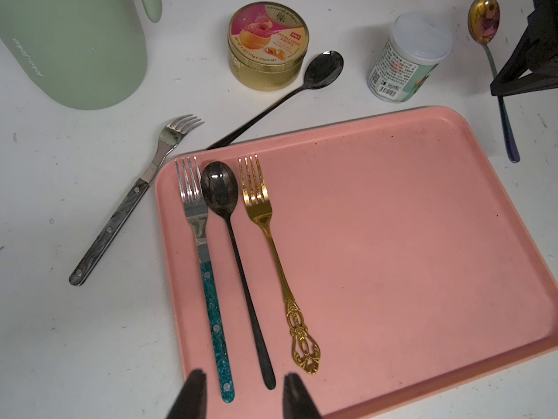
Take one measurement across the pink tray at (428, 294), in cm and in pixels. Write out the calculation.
Real size ≈ 38.2 cm
Opposite edges: (175, 321), (512, 205)
Size in pixels = √((512 − 175)² + (321 − 205)²) = 356 px
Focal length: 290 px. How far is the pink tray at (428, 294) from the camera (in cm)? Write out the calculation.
Depth = focal length × real size ÷ size in pixels = 290 × 38.2 ÷ 356 = 31.1 cm
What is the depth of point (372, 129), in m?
0.36
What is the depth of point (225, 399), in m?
0.25
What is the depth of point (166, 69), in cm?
37.3
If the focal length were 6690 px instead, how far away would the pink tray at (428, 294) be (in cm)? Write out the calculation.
Depth = focal length × real size ÷ size in pixels = 6690 × 38.2 ÷ 356 = 717.9 cm
